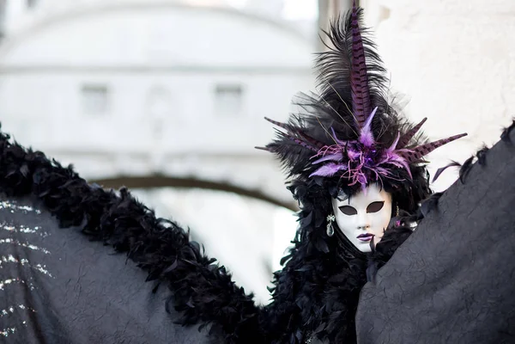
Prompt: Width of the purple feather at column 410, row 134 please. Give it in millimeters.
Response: 20 mm

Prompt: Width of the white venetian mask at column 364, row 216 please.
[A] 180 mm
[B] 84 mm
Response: A

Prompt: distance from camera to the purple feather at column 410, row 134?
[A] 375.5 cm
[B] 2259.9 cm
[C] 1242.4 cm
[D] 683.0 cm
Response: A

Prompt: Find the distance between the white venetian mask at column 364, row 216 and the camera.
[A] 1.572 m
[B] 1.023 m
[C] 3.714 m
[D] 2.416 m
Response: C

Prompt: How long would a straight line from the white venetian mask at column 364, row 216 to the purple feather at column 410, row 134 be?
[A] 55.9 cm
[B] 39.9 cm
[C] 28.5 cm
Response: C

